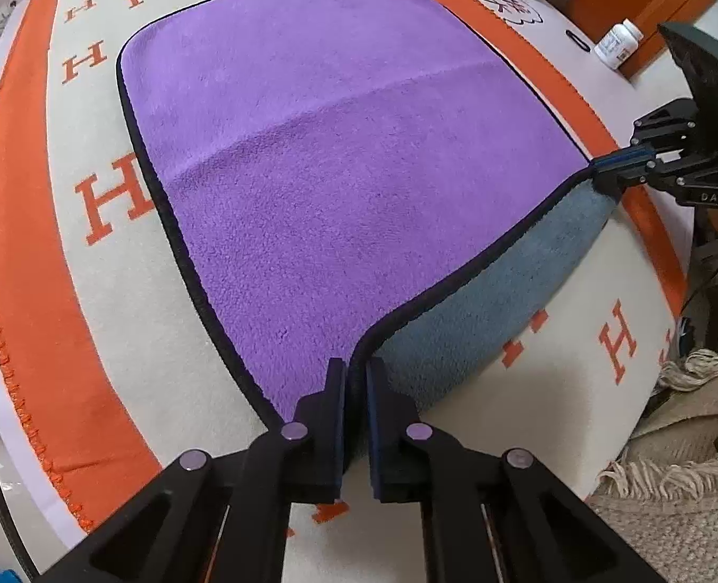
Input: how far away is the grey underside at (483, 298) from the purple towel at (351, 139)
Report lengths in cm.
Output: 10.6 centimetres.
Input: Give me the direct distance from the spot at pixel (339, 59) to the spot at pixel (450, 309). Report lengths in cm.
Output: 17.0 centimetres.
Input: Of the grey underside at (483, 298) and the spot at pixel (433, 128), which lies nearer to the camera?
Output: The grey underside at (483, 298).
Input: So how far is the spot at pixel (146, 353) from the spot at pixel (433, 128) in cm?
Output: 19.6 centimetres.
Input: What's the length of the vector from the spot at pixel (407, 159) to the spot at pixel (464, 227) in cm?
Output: 4.8 centimetres.
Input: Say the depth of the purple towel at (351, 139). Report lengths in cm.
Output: 16.0 centimetres.
